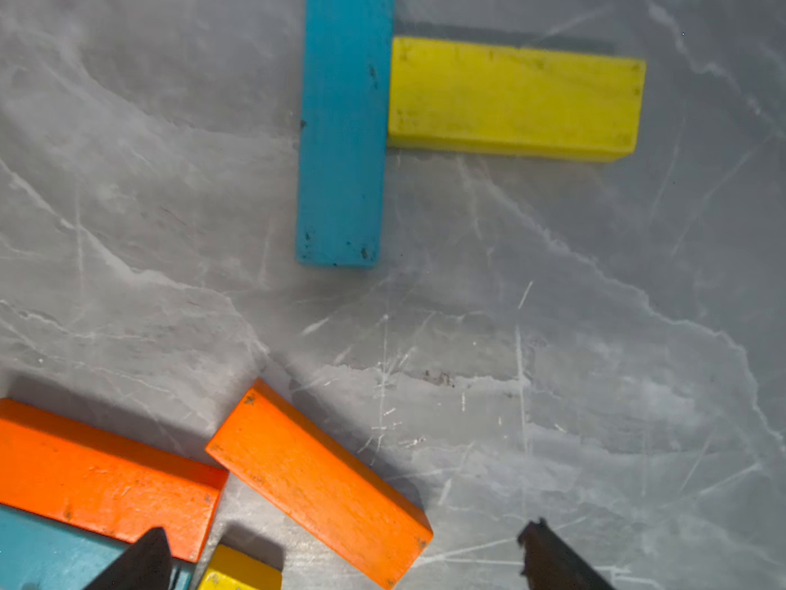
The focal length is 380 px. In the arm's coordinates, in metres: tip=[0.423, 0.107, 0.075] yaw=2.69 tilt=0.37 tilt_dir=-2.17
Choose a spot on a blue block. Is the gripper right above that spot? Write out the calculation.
Blue block: pixel (341, 134)
Spot straight below the gripper: (343, 461)
Error right in the picture ≈ -0.002 m
Error up in the picture ≈ 0.109 m
Picture right, in the arm's axes = (cos(yaw), sin(yaw)) = (cos(2.69), sin(2.69)) = (-0.900, 0.436)
Picture up, in the arm's axes = (-sin(yaw), cos(yaw)) = (-0.436, -0.900)
Move = error right × picture right + error up × picture up = -0.002 × (-0.900, 0.436) + 0.109 × (-0.436, -0.900) = (-0.046, -0.099) m
Goal = tip + move = (0.423, 0.107) + (-0.046, -0.099) = (0.377, 0.008) m
Length of the move = √((-0.046)² + (-0.099)²) = 0.109 m
Lined up (within 0.02 m)? 0.109 ≥ 0.02, so no
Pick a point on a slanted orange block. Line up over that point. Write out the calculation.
Slanted orange block: pixel (319, 484)
Spot straight below the gripper: (343, 461)
Error right in the picture ≈ -0.009 m
Error up in the picture ≈ -0.008 m
Picture right, in the arm's axes = (cos(yaw), sin(yaw)) = (cos(2.69), sin(2.69)) = (-0.900, 0.436)
Picture up, in the arm's axes = (-sin(yaw), cos(yaw)) = (-0.436, -0.900)
Move = error right × picture right + error up × picture up = -0.009 × (-0.900, 0.436) + (-0.008) × (-0.436, -0.900) = (0.012, 0.003) m
Goal = tip + move = (0.423, 0.107) + (0.012, 0.003) = (0.435, 0.110) m
Length of the move = √(0.012² + 0.003²) = 0.012 m
Lined up before moving (within 0.02 m)? 0.012 < 0.02, so yes
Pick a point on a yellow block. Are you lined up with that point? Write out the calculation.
Yellow block: pixel (513, 97)
Spot straight below the gripper: (343, 461)
Error right in the picture ≈ 0.058 m
Error up in the picture ≈ 0.123 m
Picture right, in the arm's axes = (cos(yaw), sin(yaw)) = (cos(2.69), sin(2.69)) = (-0.900, 0.436)
Picture up, in the arm's axes = (-sin(yaw), cos(yaw)) = (-0.436, -0.900)
Move = error right × picture right + error up × picture up = 0.058 × (-0.900, 0.436) + 0.123 × (-0.436, -0.900) = (-0.106, -0.085) m
Goal = tip + move = (0.423, 0.107) + (-0.106, -0.085) = (0.317, 0.022) m
Length of the move = √((-0.106)² + (-0.085)²) = 0.136 m
Lined up (within 0.02 m)? 0.136 ≥ 0.02, so no
